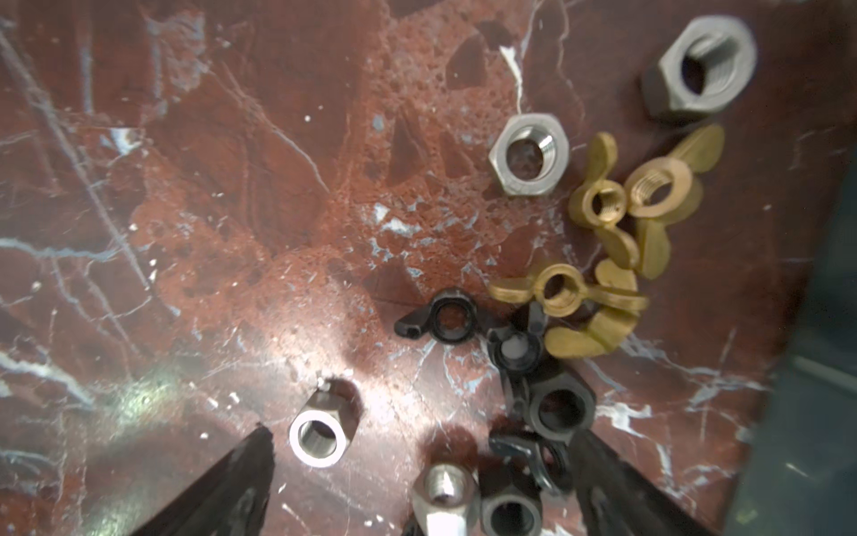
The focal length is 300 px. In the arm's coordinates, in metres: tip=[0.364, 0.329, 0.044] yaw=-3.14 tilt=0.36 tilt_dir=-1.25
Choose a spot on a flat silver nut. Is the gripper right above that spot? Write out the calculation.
Flat silver nut: pixel (526, 155)
Spot straight below the gripper: (423, 388)
Error right in the picture ≈ 0.037 m
Error up in the picture ≈ 0.087 m
Picture right, in the arm's axes = (cos(yaw), sin(yaw)) = (cos(-3.14), sin(-3.14)) = (-1.000, -0.002)
Picture up, in the arm's axes = (-sin(yaw), cos(yaw)) = (0.002, -1.000)
Move = error right · picture right + error up · picture up = 0.037 · (-1.000, -0.002) + 0.087 · (0.002, -1.000) = (-0.037, -0.087) m
Goal = tip + move = (0.364, 0.329) + (-0.037, -0.087) = (0.327, 0.242) m
Distance to move = √((-0.037)² + (-0.087)²) = 0.095 m
Lined up (within 0.02 m)? 0.095 ≥ 0.02, so no
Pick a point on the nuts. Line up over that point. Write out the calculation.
Nuts: pixel (556, 297)
Spot straight below the gripper: (423, 388)
Error right in the picture ≈ 0.047 m
Error up in the picture ≈ 0.040 m
Picture right, in the arm's axes = (cos(yaw), sin(yaw)) = (cos(-3.14), sin(-3.14)) = (-1.000, -0.002)
Picture up, in the arm's axes = (-sin(yaw), cos(yaw)) = (0.002, -1.000)
Move = error right · picture right + error up · picture up = 0.047 · (-1.000, -0.002) + 0.040 · (0.002, -1.000) = (-0.047, -0.040) m
Goal = tip + move = (0.364, 0.329) + (-0.047, -0.040) = (0.317, 0.289) m
Distance to move = √((-0.047)² + (-0.040)²) = 0.062 m
Lined up to begin with (within 0.02 m)? 0.062 ≥ 0.02, so no
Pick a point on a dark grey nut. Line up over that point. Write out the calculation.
Dark grey nut: pixel (700, 65)
Spot straight below the gripper: (423, 388)
Error right in the picture ≈ 0.091 m
Error up in the picture ≈ 0.112 m
Picture right, in the arm's axes = (cos(yaw), sin(yaw)) = (cos(-3.14), sin(-3.14)) = (-1.000, -0.002)
Picture up, in the arm's axes = (-sin(yaw), cos(yaw)) = (0.002, -1.000)
Move = error right · picture right + error up · picture up = 0.091 · (-1.000, -0.002) + 0.112 · (0.002, -1.000) = (-0.091, -0.112) m
Goal = tip + move = (0.364, 0.329) + (-0.091, -0.112) = (0.273, 0.217) m
Distance to move = √((-0.091)² + (-0.112)²) = 0.144 m
Lined up to begin with (within 0.02 m)? 0.144 ≥ 0.02, so no
